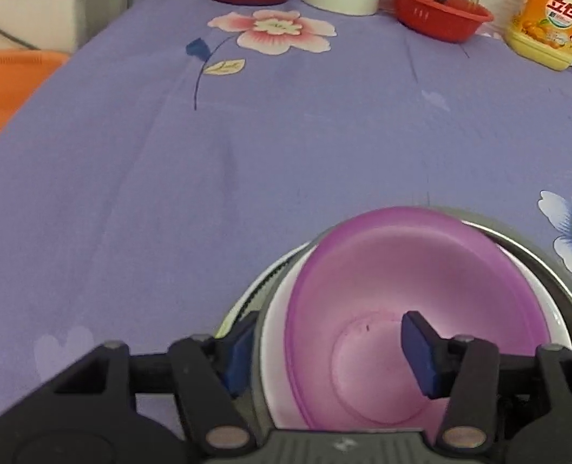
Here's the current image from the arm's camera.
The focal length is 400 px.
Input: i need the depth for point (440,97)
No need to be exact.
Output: The depth is 0.41 meters.
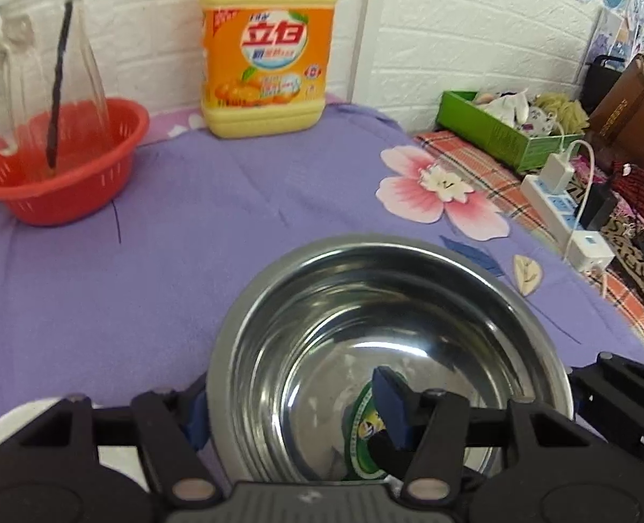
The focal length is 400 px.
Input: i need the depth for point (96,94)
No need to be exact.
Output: The depth is 0.29 meters.
